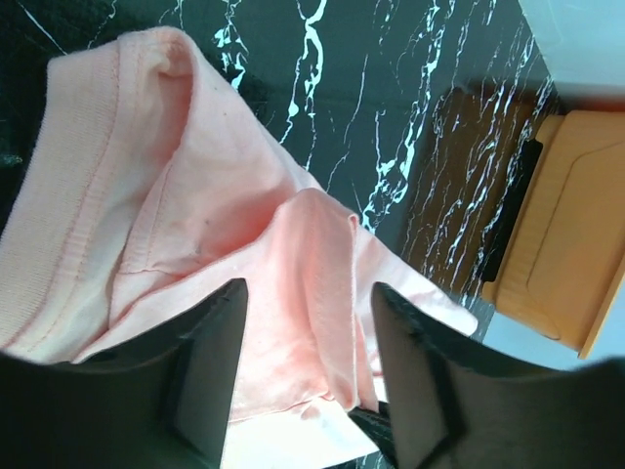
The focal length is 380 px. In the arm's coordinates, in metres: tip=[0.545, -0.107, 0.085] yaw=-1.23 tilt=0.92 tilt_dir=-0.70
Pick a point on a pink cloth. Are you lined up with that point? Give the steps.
Pink cloth: at (159, 195)
Where the gripper would land if it went straight down: (223, 243)
Error right in the image ~ -0.027 m
Error up in the image ~ 0.030 m
Image right, in the arm's axes = (cos(yaw), sin(yaw)) = (cos(-1.23), sin(-1.23)) = (0.334, -0.942)
Image up, in the arm's axes = (-sin(yaw), cos(yaw)) = (0.942, 0.334)
Move = error right * image right + error up * image up = -0.027 * (0.334, -0.942) + 0.030 * (0.942, 0.334) = (0.019, 0.035) m
Goal = tip + move = (0.545, -0.107) + (0.019, 0.035) = (0.564, -0.072) m
Distance to move = sqrt(0.019**2 + 0.035**2) = 0.040 m
Lined up (within 0.02 m)? 0.040 >= 0.02, so no
